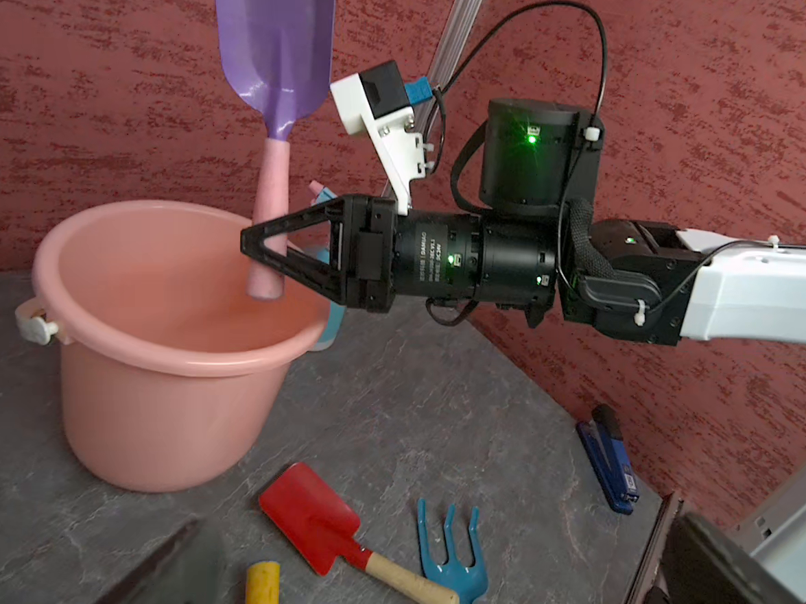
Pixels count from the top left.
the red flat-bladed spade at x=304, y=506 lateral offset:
Left by 13.6 centimetres
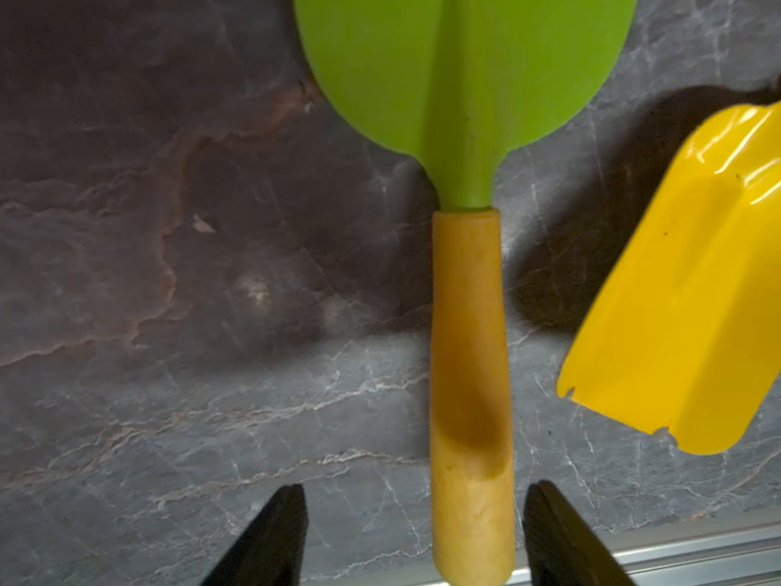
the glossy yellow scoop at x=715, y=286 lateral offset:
Right by 9.1 centimetres
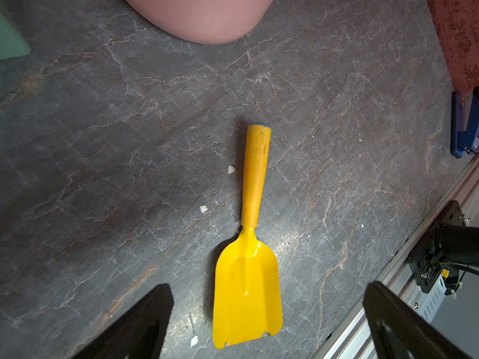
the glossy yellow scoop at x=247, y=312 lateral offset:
Left by 2.1 centimetres
